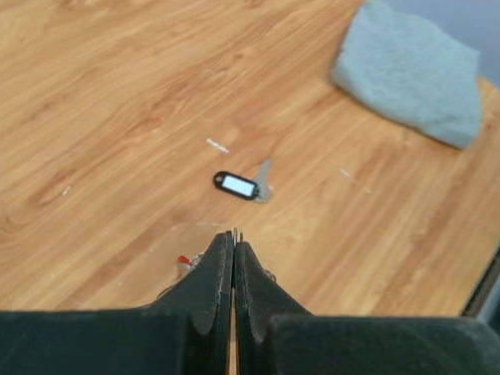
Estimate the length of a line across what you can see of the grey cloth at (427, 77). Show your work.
True size ~ 18.9 cm
Edge pixels: (344, 42), (480, 100)
Size in the image = sqrt((480 - 344)**2 + (100 - 42)**2) = 148 px
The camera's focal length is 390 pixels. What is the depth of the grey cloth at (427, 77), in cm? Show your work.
Depth = focal length * true size / size in the image = 390 * 18.9 / 148 = 49.8 cm
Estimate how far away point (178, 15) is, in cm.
49.1
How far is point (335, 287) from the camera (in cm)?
37.4
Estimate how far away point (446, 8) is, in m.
0.58
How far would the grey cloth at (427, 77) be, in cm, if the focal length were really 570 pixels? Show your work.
Depth = focal length * true size / size in the image = 570 * 18.9 / 148 = 72.8 cm
